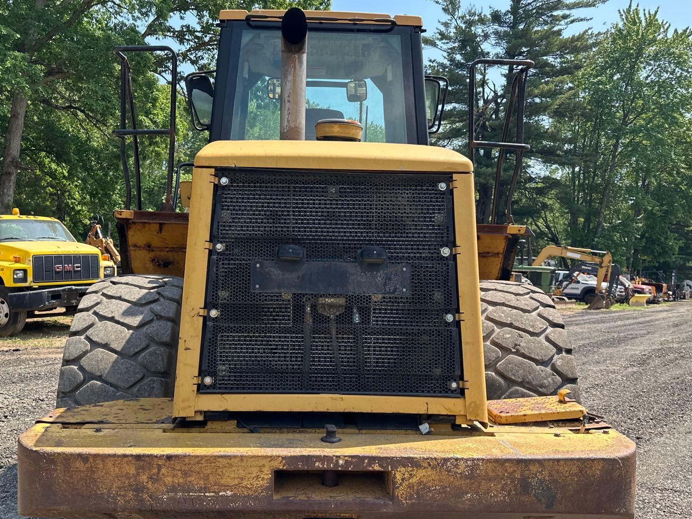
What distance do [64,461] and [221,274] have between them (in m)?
0.93

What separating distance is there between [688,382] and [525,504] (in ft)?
24.9

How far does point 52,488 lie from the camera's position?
2.21 meters

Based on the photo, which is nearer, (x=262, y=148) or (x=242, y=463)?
(x=242, y=463)

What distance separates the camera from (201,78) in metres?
3.94

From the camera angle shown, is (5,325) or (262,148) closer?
(262,148)

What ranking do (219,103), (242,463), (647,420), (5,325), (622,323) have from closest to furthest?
1. (242,463)
2. (219,103)
3. (647,420)
4. (5,325)
5. (622,323)

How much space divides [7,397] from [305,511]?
5.42m

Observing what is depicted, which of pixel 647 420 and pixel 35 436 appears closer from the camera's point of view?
pixel 35 436

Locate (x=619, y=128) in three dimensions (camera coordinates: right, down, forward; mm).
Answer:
(17337, -8312, 41917)

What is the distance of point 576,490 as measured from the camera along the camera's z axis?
7.68 ft

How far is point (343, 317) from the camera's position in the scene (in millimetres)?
2695

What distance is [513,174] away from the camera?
3.63 m

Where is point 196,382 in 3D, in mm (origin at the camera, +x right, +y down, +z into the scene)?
(-613, 504, 2586)

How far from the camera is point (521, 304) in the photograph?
3515 mm

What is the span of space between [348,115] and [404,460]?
230 cm

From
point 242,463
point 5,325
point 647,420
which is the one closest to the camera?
point 242,463

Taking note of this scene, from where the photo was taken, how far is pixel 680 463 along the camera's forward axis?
4.94 m

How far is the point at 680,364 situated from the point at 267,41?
933cm

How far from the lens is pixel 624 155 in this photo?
1673 inches

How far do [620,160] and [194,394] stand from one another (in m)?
44.9

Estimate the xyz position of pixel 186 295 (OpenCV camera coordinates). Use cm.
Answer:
(-67, 15, 264)

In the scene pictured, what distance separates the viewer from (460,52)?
35348 mm
